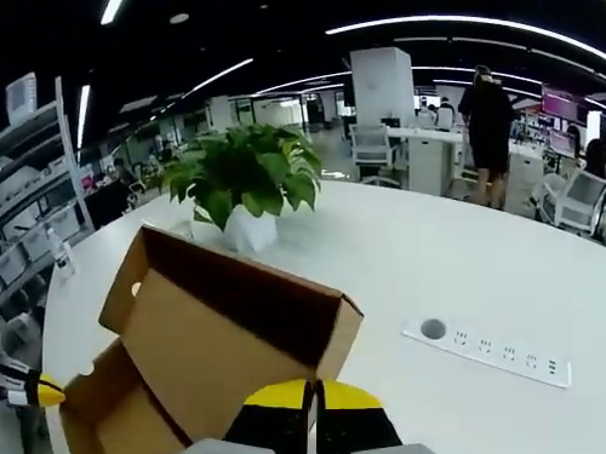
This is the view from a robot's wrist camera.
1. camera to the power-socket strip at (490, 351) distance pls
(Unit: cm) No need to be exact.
It's 26 cm away.
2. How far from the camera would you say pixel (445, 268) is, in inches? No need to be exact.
About 18 in.
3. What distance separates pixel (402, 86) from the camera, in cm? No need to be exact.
It's roughly 451 cm from the lens.
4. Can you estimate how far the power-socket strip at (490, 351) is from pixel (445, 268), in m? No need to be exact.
approx 0.21 m
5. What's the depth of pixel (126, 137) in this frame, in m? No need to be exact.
About 4.89 m.
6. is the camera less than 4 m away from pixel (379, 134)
yep
